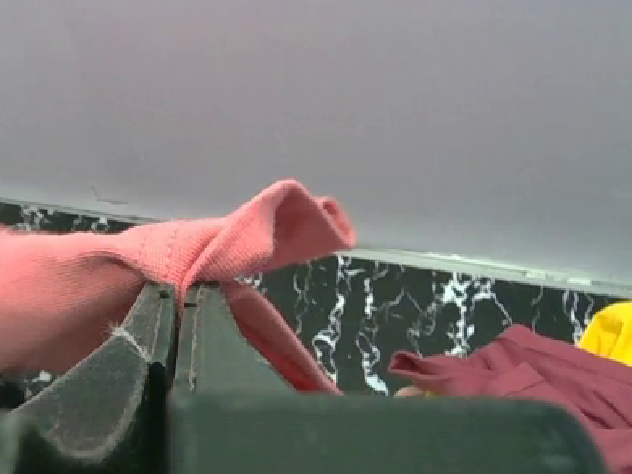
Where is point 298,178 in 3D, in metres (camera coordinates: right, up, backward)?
(-0.024, 0.072, -0.869)

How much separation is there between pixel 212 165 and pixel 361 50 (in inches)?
10.10

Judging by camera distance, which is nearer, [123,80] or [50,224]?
[123,80]

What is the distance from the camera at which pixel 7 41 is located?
0.810 metres

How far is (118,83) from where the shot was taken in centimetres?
82.3

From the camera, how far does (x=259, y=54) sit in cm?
75.6

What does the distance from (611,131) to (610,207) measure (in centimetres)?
10.2

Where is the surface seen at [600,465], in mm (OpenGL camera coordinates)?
(13, -10, -34)

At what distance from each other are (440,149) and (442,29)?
14.5cm

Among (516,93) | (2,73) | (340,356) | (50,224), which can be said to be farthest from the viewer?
(50,224)

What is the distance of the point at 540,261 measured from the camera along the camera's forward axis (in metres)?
0.880

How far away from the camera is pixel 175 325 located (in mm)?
121

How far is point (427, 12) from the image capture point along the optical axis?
2.255 ft

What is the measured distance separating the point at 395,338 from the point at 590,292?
0.764 feet

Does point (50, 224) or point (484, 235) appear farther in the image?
point (50, 224)

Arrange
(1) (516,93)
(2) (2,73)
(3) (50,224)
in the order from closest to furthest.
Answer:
1. (1) (516,93)
2. (2) (2,73)
3. (3) (50,224)

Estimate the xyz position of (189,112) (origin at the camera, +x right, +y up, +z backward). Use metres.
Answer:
(-0.153, 0.150, -0.830)

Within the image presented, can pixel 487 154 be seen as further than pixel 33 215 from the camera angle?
No

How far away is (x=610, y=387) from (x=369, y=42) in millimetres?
390

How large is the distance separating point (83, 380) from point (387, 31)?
2.201 feet

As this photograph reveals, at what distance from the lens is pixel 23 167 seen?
961 mm

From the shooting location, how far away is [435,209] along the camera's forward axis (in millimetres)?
857

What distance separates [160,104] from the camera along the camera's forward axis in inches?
32.74
